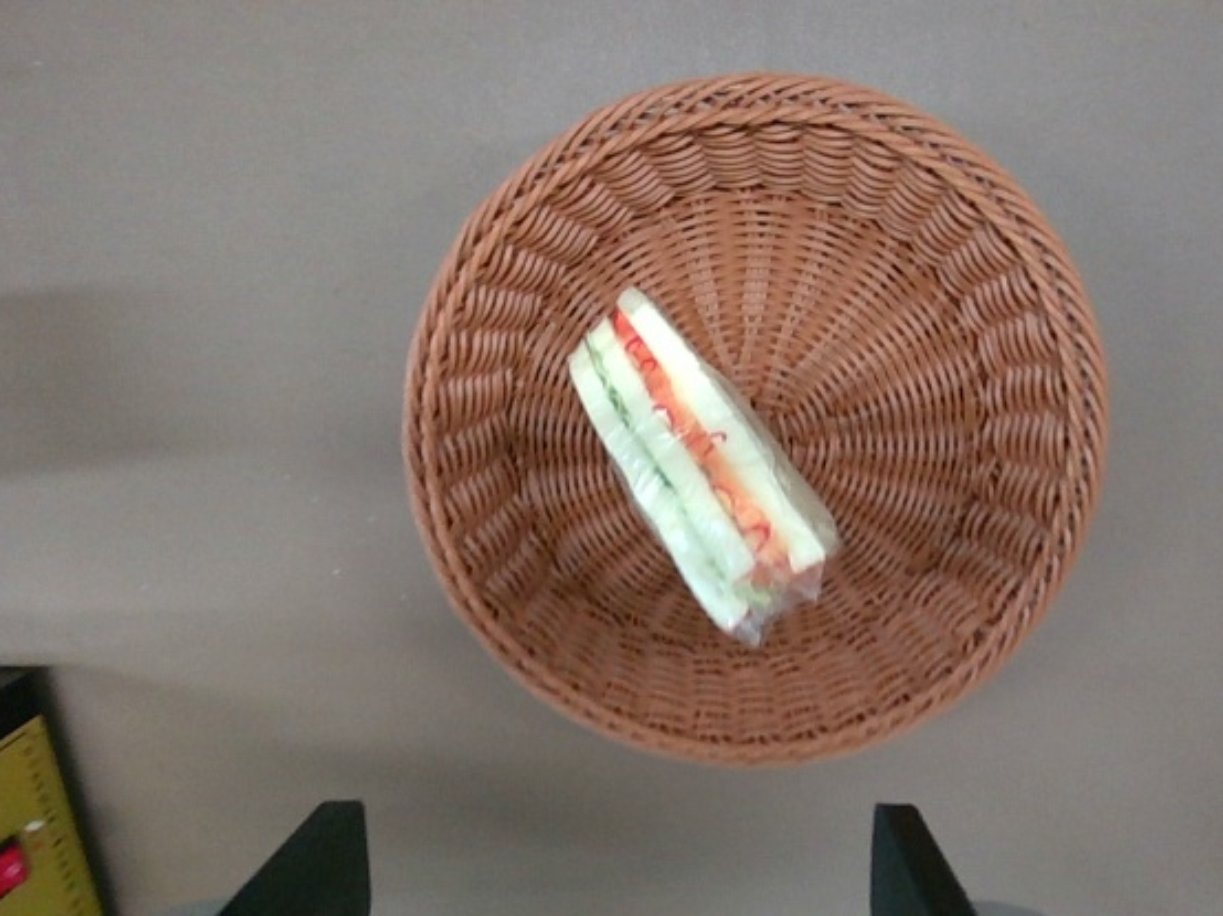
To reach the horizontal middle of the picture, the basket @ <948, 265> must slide left.
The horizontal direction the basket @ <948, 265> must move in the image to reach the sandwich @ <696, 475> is left.
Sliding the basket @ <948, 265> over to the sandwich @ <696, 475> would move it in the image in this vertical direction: down.
